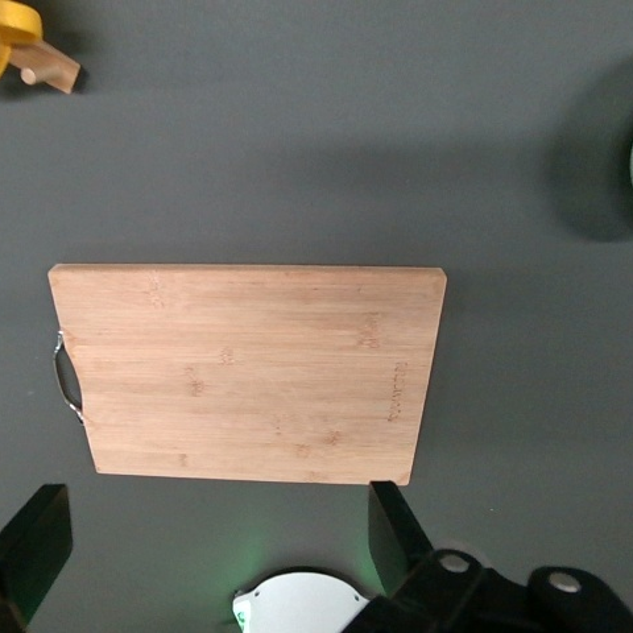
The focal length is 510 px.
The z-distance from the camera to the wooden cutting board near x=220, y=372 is 46.8 cm.
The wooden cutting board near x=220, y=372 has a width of 32.4 cm.
